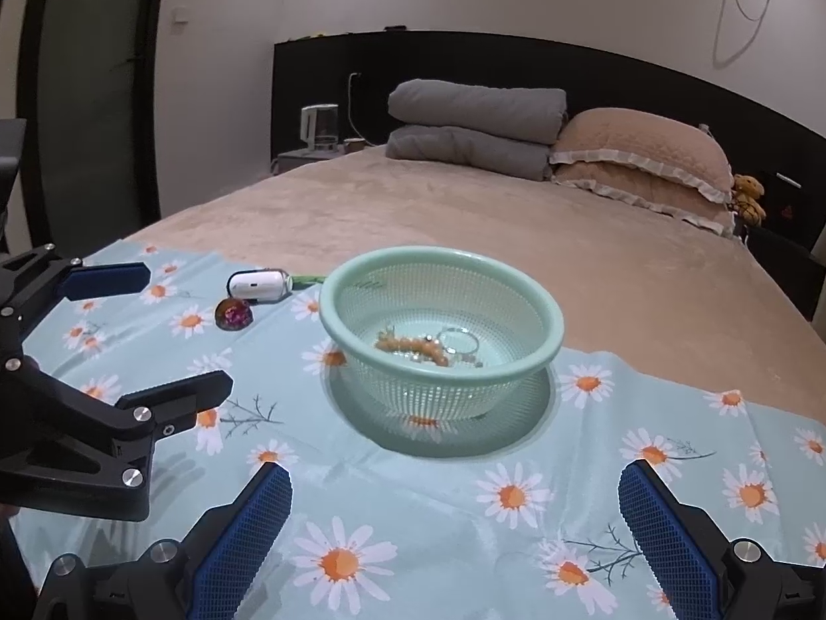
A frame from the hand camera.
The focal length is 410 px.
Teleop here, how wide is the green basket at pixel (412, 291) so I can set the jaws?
Something like 18 centimetres.

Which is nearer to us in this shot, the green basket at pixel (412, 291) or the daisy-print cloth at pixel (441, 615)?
It looks like the daisy-print cloth is nearer.

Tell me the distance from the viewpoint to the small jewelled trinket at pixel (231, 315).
The small jewelled trinket at pixel (231, 315) sits about 41 centimetres away.

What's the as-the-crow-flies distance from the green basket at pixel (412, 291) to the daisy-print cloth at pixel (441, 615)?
The distance is about 33 centimetres.

